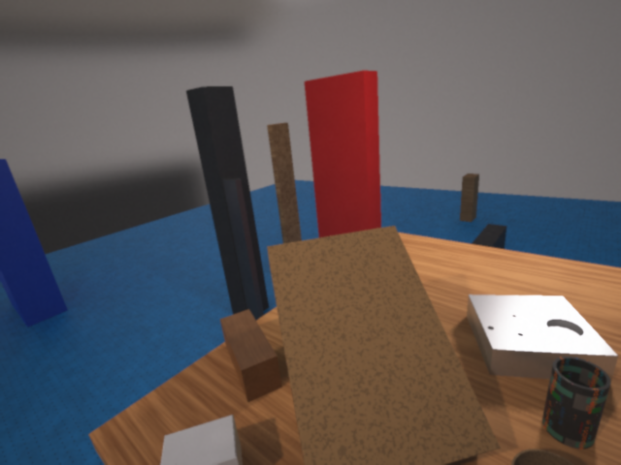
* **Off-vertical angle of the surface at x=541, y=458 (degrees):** 2
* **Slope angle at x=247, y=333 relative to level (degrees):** 0
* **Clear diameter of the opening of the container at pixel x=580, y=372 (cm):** 3.5
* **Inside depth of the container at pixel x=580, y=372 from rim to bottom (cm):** 6.6
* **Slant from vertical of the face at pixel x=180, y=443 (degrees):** 90
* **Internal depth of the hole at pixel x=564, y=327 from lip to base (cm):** 0.8
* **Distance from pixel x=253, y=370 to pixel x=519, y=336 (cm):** 31.0
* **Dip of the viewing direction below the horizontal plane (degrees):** 20
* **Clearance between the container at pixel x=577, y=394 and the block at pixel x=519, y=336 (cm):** 4.4
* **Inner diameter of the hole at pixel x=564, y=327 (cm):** 3.6
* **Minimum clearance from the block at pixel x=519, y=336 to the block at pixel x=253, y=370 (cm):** 24.3
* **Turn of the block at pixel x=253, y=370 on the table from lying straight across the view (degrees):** 64
